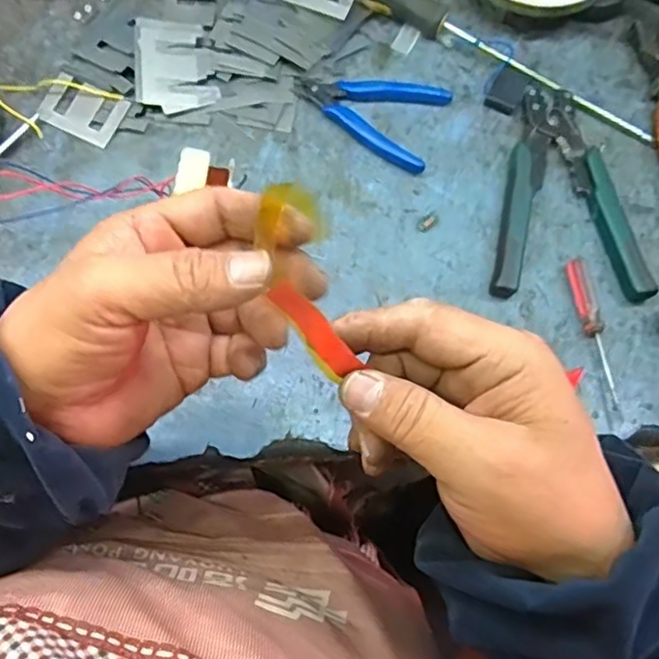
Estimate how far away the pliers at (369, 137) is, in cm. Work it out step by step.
Edges: (296, 81), (451, 100)
True size parallel to the image plane ≈ 12.4 cm
Apparent size = √((451 − 296)² + (100 − 81)²) = 156 px
Focal length ≈ 620 px
Depth = focal length × true size / apparent size = 620 × 12.4 / 156 = 49.3 cm
